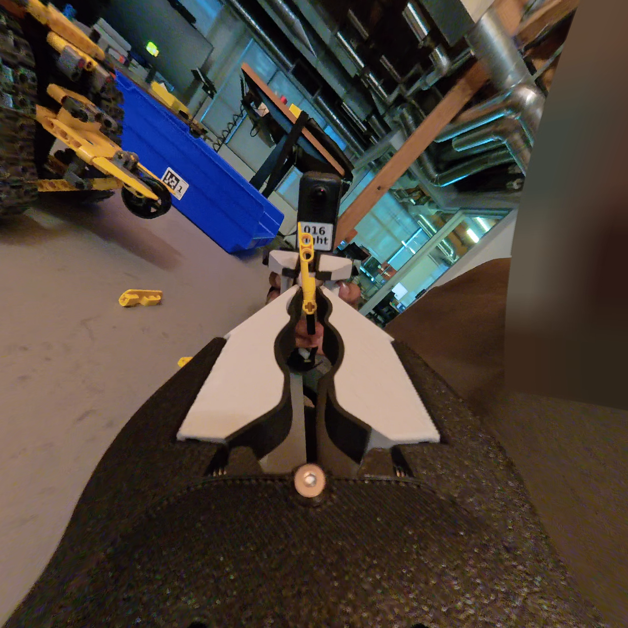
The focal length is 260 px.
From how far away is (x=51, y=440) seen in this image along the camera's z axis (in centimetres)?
11.0

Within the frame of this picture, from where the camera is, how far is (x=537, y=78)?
215.4 centimetres

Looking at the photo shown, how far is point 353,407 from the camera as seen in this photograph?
0.233 feet

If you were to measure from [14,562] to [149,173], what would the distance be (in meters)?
0.251

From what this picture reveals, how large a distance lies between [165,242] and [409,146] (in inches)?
115.22

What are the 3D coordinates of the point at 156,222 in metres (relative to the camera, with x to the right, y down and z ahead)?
(-0.206, -0.119, 0.345)

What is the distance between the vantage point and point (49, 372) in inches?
5.02

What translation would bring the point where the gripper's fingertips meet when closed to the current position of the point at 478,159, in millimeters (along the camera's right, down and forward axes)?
(1904, -1769, 2893)

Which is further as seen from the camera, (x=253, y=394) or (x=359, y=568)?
(x=253, y=394)

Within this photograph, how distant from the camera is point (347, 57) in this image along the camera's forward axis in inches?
145.21

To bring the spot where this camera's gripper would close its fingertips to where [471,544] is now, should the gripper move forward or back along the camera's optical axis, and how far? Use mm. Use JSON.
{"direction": "back", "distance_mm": 109}

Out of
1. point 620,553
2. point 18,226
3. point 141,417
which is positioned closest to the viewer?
point 141,417

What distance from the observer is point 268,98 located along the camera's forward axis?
141.7 cm

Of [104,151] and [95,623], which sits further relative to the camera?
[104,151]

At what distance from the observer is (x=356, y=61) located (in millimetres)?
3589

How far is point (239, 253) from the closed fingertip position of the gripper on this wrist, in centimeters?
39.0

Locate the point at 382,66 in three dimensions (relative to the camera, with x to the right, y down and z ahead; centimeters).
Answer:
(94.0, -340.9, 363.1)

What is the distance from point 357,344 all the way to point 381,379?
1.7 centimetres

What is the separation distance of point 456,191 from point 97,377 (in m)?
4.965

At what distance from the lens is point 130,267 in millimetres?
235

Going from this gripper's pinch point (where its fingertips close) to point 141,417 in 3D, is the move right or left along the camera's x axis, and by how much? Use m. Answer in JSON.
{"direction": "left", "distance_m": 0.045}

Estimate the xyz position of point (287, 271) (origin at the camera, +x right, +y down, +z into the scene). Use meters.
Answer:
(-0.016, -0.026, 0.163)

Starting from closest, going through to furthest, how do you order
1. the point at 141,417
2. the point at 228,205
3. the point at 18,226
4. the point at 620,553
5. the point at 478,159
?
the point at 141,417
the point at 620,553
the point at 18,226
the point at 228,205
the point at 478,159

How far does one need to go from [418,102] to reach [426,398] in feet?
14.856

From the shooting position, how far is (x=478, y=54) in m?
2.050

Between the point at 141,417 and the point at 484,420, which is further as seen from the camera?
the point at 484,420

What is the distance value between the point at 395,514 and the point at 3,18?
26.0cm
